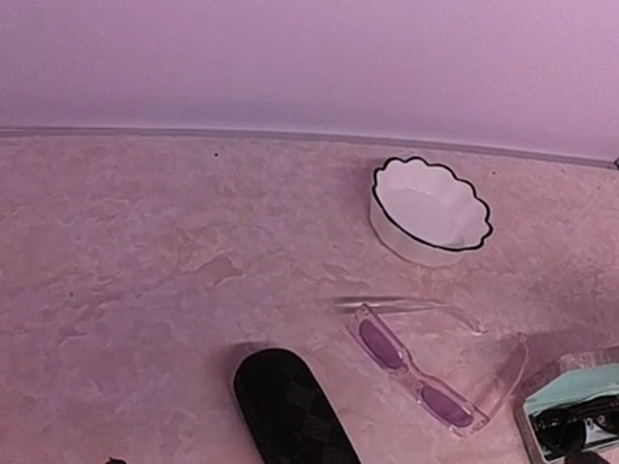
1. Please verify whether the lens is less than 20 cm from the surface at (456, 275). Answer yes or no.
No
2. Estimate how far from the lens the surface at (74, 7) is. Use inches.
The camera is 17.4 in from the surface at (74, 7).
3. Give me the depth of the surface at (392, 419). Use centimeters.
Depth: 38.9 cm.
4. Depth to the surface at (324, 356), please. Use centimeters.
Close to 41.6 cm.
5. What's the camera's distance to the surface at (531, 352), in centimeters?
That's 47.2 cm.
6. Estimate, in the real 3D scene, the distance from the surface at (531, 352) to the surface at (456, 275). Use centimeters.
Close to 11.6 cm.
